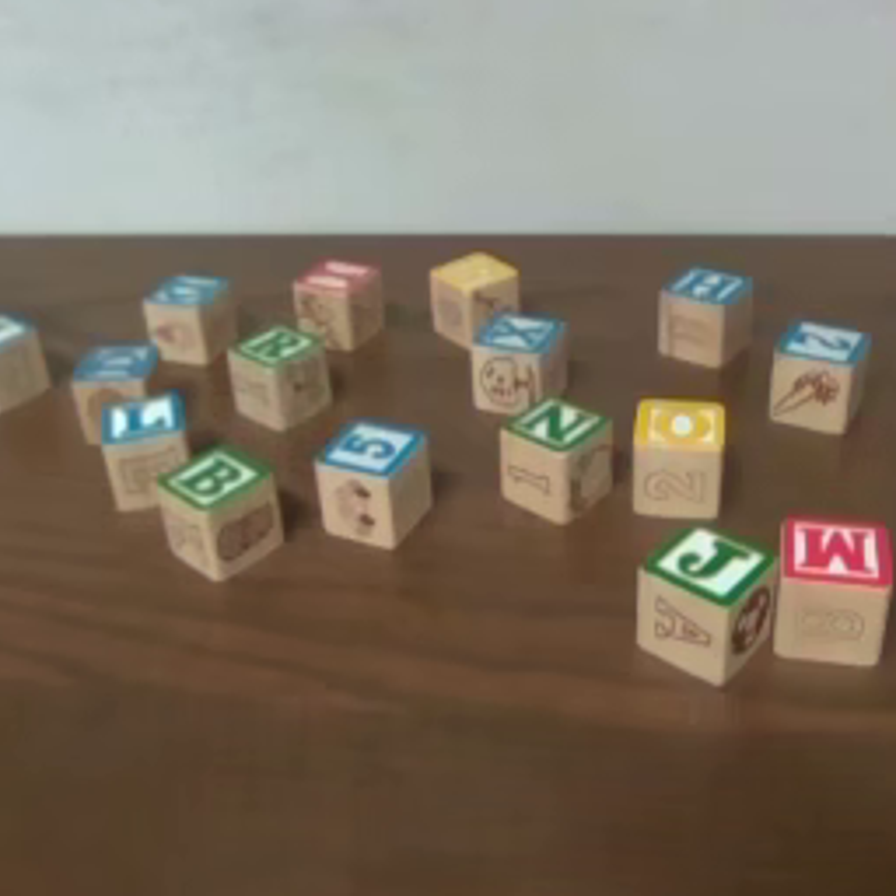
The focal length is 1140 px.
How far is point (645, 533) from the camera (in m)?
0.39
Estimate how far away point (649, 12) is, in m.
0.56
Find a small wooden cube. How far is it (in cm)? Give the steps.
Position in the image: (705, 575)
Edges: (642, 568), (770, 632)
Apparent size = √((770 - 642)² + (632 - 568)²) = 143 px
Real size ≈ 4.2 cm
Depth = focal length × real size / apparent size = 1140 × 4.2 / 143 = 33.5 cm
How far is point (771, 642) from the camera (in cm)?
33.7
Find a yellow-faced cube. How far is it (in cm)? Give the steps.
Position in the image: (684, 425)
Edges: (635, 458), (722, 458)
Apparent size = 722 - 635 = 87 px
Real size ≈ 2.9 cm
Depth = focal length × real size / apparent size = 1140 × 2.9 / 87 = 38.0 cm
